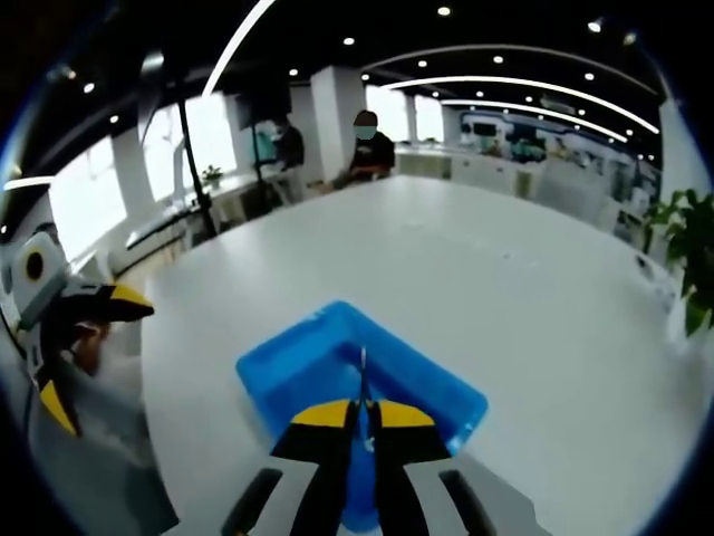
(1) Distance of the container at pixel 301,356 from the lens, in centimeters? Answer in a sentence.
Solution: The range from the camera to the container at pixel 301,356 is 22.1 cm.
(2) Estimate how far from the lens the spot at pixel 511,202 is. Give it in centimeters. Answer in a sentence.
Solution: In camera coordinates, the spot at pixel 511,202 has a depth of 68.6 cm.
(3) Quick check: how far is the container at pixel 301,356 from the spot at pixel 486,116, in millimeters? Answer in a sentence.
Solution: In the real scene, the container at pixel 301,356 and the spot at pixel 486,116 are separated by 6179 mm, point to point.
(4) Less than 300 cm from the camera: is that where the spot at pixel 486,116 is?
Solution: no
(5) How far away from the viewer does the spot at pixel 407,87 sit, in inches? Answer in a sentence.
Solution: In camera coordinates, the spot at pixel 407,87 has a depth of 151.7 in.
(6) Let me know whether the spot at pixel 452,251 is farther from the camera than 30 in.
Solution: no
